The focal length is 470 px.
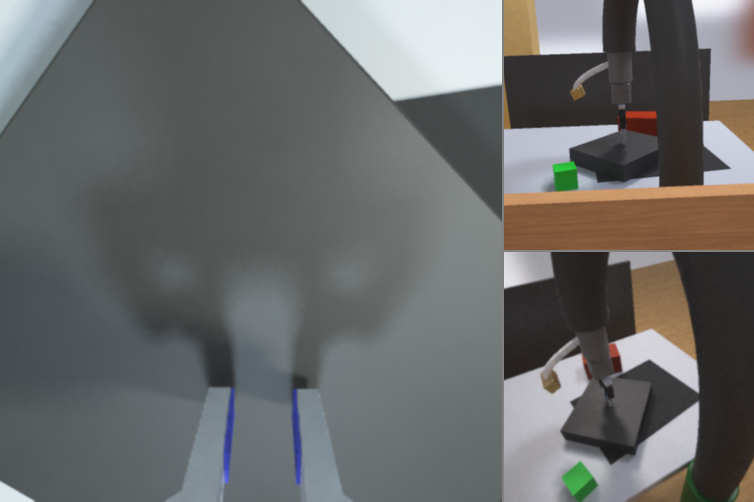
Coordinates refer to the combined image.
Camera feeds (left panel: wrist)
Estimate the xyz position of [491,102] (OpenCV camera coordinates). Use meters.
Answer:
(0.077, -0.048, 0.147)

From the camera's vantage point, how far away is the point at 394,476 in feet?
0.52

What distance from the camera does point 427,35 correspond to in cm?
14.2

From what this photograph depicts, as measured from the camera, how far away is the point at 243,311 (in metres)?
0.13

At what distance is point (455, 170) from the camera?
0.12m

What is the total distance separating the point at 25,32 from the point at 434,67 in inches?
5.04

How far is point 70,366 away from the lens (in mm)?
143

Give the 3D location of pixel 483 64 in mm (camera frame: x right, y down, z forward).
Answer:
(73, -59, 145)

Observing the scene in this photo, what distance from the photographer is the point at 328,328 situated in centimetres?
13.6

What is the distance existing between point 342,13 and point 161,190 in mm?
78

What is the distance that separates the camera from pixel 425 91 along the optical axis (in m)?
0.15

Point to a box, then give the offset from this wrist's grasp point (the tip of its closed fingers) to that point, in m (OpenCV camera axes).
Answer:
(241,273), offset (-0.006, -0.040, -0.012)

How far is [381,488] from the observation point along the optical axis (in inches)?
6.27
